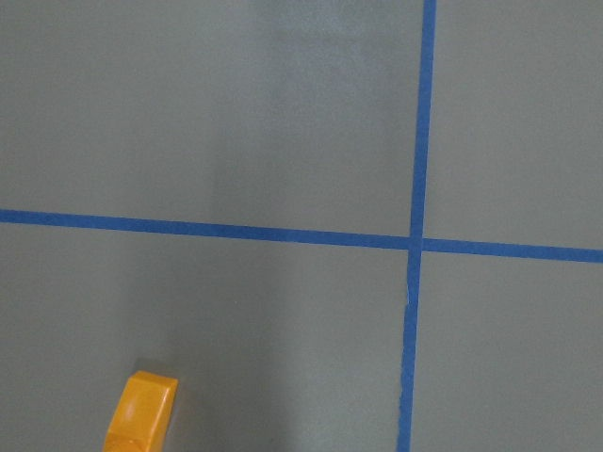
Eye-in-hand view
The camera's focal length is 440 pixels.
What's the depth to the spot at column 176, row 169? Roughly 34 cm.
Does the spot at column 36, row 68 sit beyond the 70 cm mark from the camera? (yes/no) no
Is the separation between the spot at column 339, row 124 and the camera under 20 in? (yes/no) yes
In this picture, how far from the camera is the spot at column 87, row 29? Roughly 34 cm from the viewpoint.
